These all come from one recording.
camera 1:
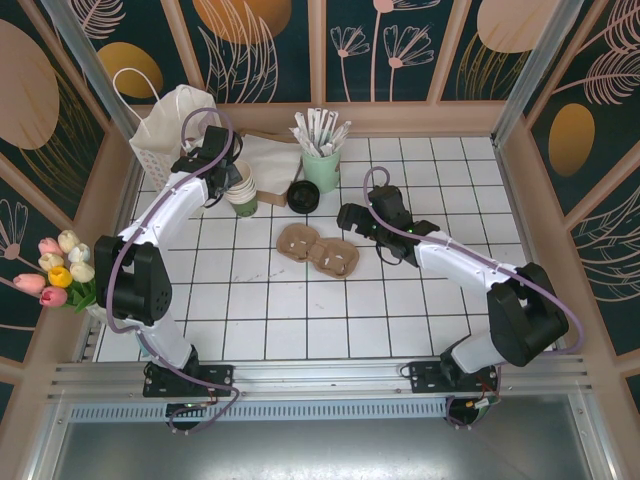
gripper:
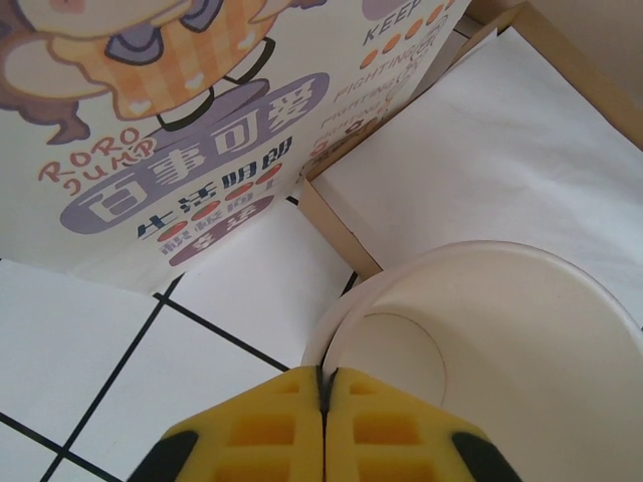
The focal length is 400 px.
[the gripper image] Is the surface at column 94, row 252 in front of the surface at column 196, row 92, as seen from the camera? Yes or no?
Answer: No.
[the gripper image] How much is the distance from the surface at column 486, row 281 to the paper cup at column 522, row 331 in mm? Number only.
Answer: 23
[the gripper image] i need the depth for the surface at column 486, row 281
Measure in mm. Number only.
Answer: 120
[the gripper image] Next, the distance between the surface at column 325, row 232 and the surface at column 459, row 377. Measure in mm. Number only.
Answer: 133
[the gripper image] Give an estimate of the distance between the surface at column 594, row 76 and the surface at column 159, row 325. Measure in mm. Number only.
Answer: 340
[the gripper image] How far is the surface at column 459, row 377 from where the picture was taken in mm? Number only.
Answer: 156
